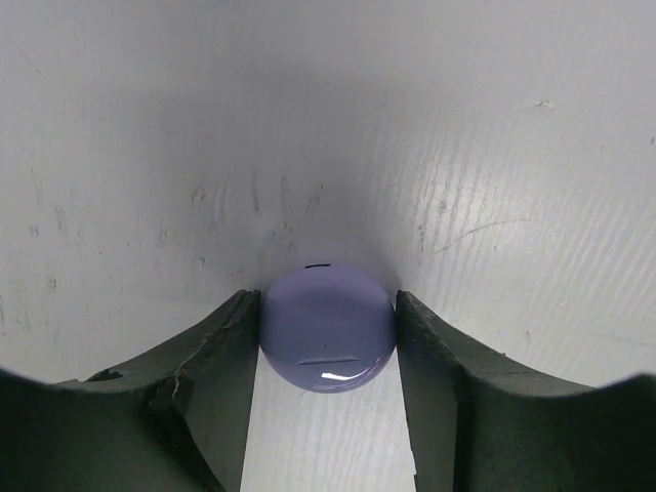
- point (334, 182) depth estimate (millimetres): 135
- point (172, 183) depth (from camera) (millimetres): 136
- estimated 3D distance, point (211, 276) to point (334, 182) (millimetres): 57
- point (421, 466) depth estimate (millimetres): 105
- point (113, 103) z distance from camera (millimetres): 126
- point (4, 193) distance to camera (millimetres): 137
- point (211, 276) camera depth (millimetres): 148
